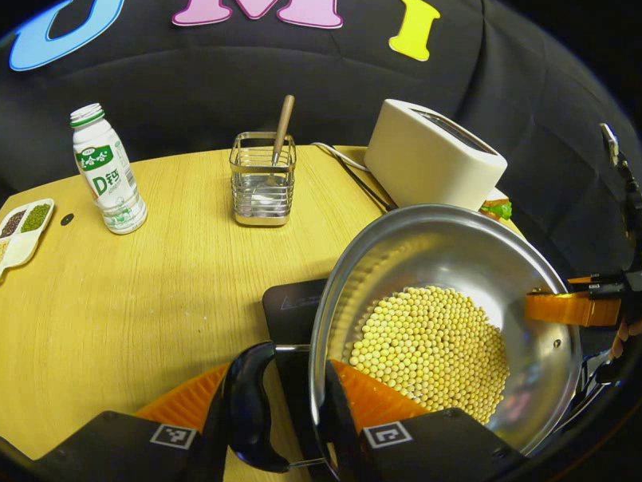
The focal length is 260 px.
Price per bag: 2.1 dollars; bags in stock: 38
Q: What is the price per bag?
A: 2.1 dollars
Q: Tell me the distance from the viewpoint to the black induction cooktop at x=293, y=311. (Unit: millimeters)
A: Approximately 193 mm.
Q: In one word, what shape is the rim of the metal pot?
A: Round
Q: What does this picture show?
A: A gripper holds a metal pot of yellow beans tilted over a wooden table that also has a bottle, a wire basket and a white toaster on it.
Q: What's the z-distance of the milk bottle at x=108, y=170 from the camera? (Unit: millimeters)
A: Approximately 205 mm.
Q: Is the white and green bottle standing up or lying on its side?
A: Standing upright
